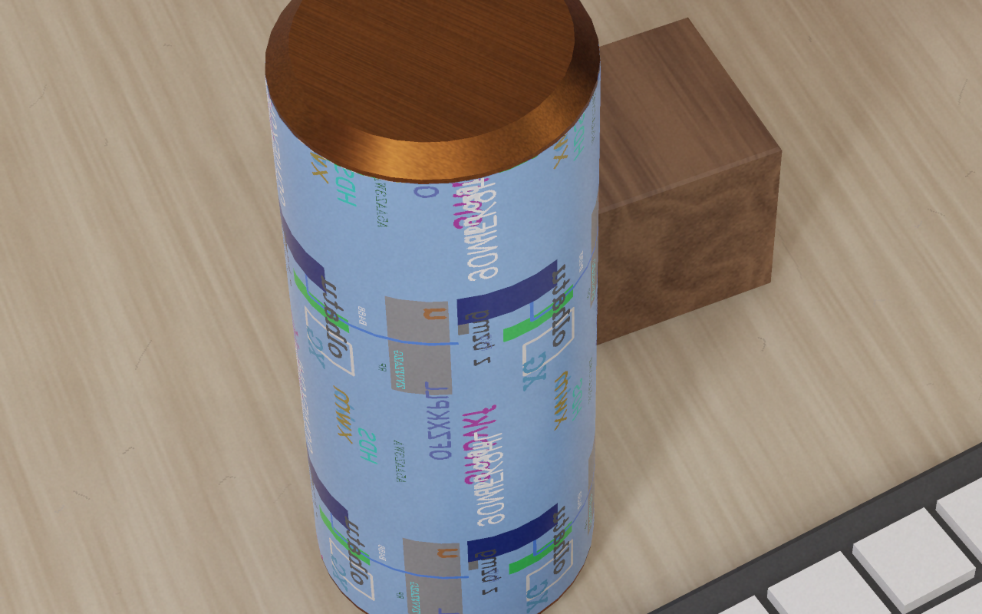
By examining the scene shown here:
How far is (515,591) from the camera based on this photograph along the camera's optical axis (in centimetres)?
52.2

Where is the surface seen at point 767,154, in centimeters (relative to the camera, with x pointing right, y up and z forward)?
(5.4, 3.0, 55.7)

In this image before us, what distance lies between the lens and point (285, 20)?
0.45 metres

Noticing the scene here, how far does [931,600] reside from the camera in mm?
521

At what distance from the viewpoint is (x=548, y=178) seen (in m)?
0.44

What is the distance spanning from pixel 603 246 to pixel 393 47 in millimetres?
120

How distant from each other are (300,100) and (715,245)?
152 mm

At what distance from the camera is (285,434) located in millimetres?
566

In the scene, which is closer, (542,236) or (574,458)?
(542,236)

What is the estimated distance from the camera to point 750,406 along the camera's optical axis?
0.57 metres

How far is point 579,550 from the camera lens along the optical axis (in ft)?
1.75

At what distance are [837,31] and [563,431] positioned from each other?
0.17 m

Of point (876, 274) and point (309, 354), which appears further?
point (876, 274)

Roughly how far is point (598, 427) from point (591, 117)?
5.09 inches

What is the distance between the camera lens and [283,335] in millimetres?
583

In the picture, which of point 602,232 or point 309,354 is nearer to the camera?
point 309,354

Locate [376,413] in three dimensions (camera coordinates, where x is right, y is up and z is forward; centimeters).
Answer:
(-1.9, -1.8, 48.1)

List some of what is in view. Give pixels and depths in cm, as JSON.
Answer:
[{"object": "can", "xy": [443, 292], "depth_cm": 45.3}]
